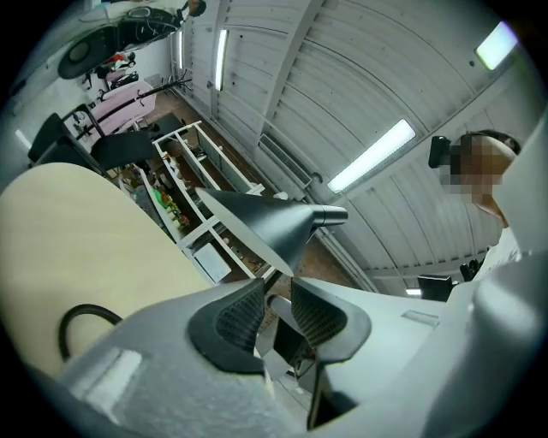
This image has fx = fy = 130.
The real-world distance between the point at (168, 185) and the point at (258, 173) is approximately 1.83 m.
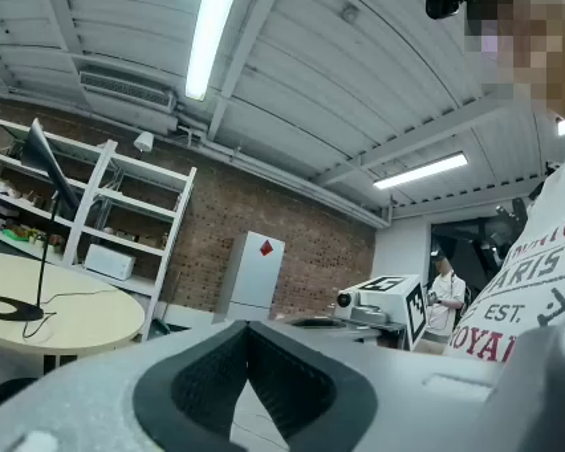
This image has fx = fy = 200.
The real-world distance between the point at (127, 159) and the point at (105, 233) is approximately 0.82 m.
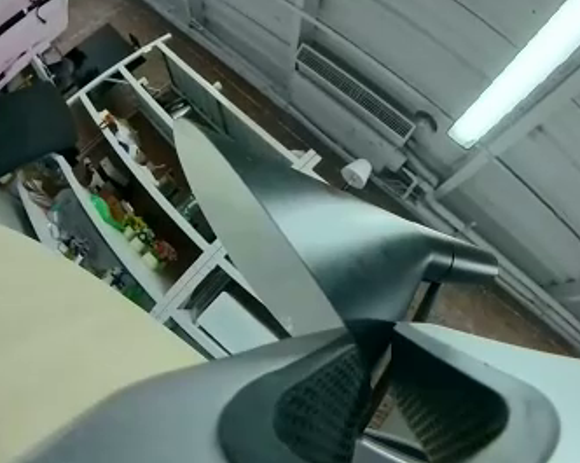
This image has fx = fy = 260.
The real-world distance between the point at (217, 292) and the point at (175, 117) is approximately 1.40 m.
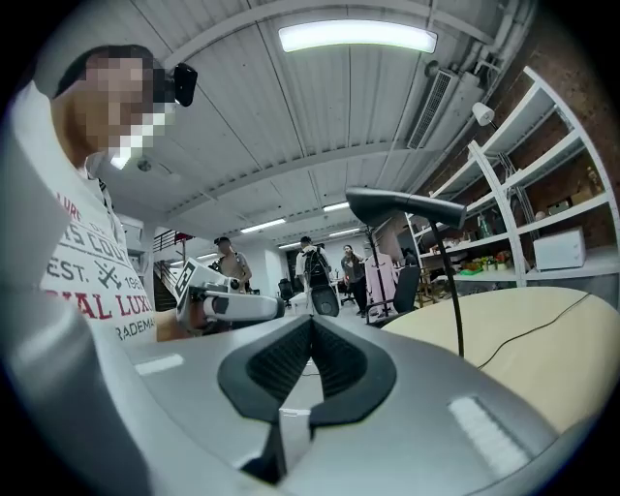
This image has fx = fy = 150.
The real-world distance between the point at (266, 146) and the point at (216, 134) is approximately 0.69 m.
